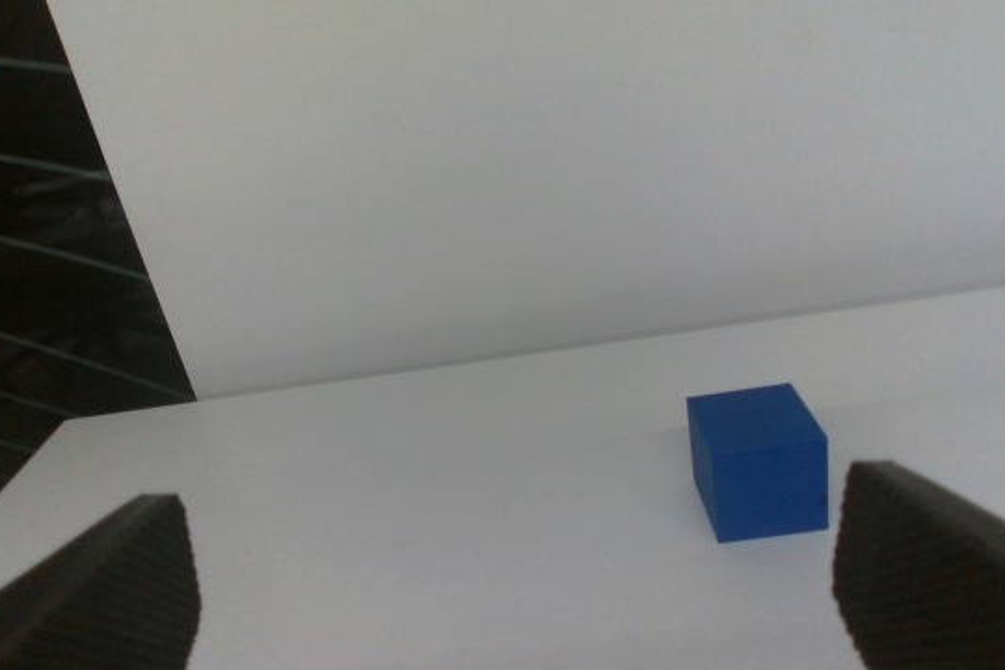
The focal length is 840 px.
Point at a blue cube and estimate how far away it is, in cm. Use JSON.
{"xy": [758, 458], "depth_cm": 37.0}
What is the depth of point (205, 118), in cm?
57.4
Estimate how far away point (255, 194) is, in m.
0.60
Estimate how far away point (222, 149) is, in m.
0.58
